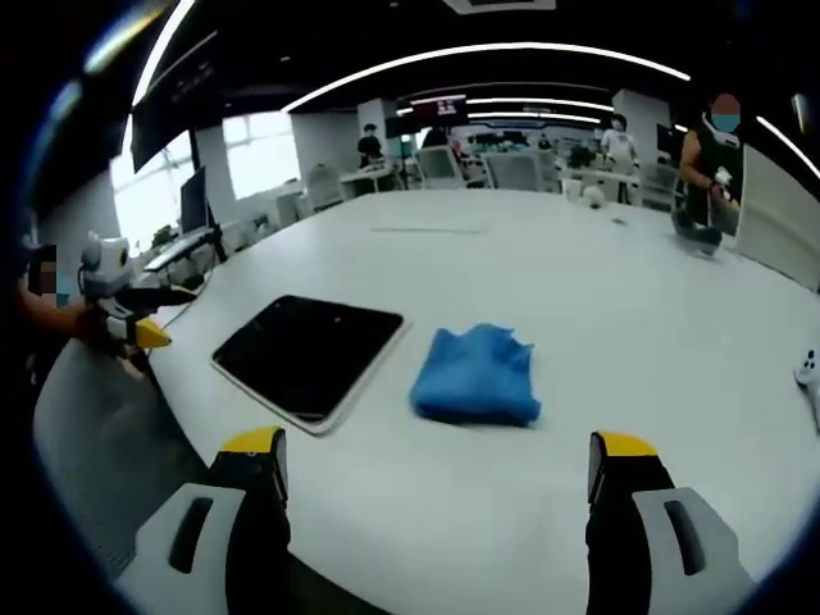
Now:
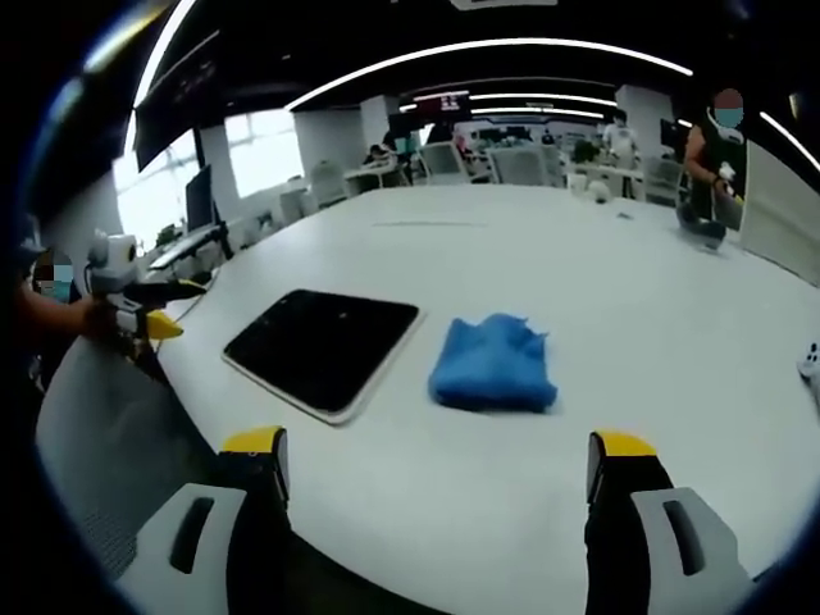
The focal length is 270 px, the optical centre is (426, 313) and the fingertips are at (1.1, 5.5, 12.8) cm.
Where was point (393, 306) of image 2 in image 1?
[379, 314]
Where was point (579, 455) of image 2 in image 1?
[573, 463]
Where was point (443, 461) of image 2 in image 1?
[424, 475]
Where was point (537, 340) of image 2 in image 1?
[523, 352]
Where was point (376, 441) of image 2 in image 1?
[357, 452]
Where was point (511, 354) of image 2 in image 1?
[495, 367]
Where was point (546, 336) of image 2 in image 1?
[532, 347]
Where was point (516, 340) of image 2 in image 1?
[501, 351]
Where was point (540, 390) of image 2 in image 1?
[523, 405]
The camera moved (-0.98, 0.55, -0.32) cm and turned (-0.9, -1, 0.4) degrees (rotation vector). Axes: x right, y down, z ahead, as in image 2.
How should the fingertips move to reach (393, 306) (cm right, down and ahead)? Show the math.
Same point in image 1: (379, 314)
Lens distortion: small
With the camera's turn undone = (379, 314) rotated by (0.9, 1, -0.4) degrees = (384, 310)
Parallax in x = 384 - 393 = -9 px, too small to triangulate
Depth by eye ≈ 31.1 cm
Right of the camera = (x - centre x) × depth / focal length = (393 - 426) × 31.1 / 270 = -3.8 cm
Down from the camera = (y - centre y) × depth / focal length = (306 - 313) × 31.1 / 270 = -0.8 cm
From the fingertips = (right, down, depth) - fingertips = (-3.8, -0.8, 31.1) - (1.1, 5.5, 12.8) = (-4.9, -6.3, 18.3) cm
Would the fingertips close on that exact spot? no
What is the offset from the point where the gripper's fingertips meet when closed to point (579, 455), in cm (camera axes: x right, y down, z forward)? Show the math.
Same point in image 1: (573, 463)
Lens distortion: too large to triangulate
Depth by eye ≈ 14.2 cm
Right of the camera ≈ 10.3 cm
Down from the camera ≈ 9.5 cm
From the fingertips = (right, down, depth) - fingertips = (10.3, 9.5, 14.2) - (1.1, 5.5, 12.8) = (9.2, 4.0, 1.4) cm
Would the fingertips close on that exact spot? no
